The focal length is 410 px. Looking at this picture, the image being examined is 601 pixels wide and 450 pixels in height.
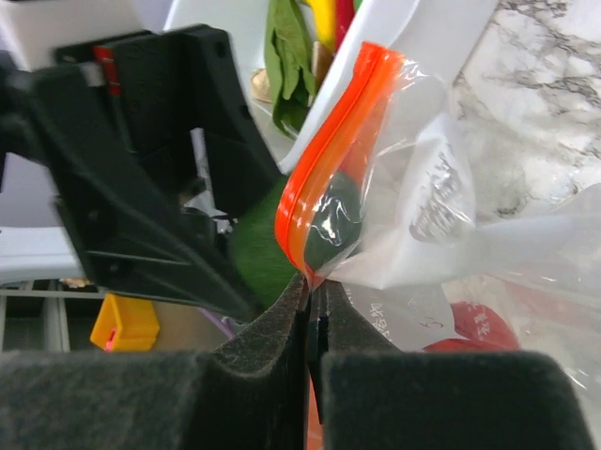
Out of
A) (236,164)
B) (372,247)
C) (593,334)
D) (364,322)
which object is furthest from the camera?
(593,334)

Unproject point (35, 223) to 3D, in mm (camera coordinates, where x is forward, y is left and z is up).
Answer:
(707, 437, 2)

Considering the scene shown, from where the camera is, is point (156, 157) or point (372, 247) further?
point (156, 157)

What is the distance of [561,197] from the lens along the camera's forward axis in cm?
28.2

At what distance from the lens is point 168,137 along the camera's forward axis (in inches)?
8.34

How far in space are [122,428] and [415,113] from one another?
0.12 meters

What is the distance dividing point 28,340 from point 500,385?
3126 mm

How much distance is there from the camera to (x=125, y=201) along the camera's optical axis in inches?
6.38

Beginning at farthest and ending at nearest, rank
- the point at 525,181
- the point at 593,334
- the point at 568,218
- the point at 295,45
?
the point at 295,45 > the point at 525,181 > the point at 568,218 > the point at 593,334

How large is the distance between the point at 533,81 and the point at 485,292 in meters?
0.17

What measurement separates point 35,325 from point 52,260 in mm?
2696

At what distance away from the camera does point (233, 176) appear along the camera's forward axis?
0.743ft

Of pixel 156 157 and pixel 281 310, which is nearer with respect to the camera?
pixel 281 310

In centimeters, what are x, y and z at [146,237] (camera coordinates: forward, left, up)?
(18.2, 6.6, -0.5)

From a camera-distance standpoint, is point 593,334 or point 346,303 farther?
point 593,334

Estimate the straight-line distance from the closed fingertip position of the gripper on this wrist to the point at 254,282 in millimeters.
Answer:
38

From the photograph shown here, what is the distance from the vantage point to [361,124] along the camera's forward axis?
0.395 feet

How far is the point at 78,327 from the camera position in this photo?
265.4cm

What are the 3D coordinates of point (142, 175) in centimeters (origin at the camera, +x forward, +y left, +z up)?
(16.7, 6.2, 2.0)

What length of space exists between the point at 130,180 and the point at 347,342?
0.12 meters

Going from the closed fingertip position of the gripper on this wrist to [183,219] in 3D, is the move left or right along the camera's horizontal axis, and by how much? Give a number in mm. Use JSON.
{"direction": "left", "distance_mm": 54}

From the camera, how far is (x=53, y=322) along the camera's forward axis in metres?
2.51

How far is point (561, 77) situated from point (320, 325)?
0.31 m

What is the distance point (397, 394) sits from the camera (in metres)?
0.03

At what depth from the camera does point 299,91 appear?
0.49 m

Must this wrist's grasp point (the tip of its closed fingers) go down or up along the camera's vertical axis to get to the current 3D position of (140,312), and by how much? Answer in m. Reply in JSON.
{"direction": "down", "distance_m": 0.153}

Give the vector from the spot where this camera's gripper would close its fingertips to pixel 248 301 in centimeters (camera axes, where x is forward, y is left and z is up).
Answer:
(2.4, 2.8, -1.3)
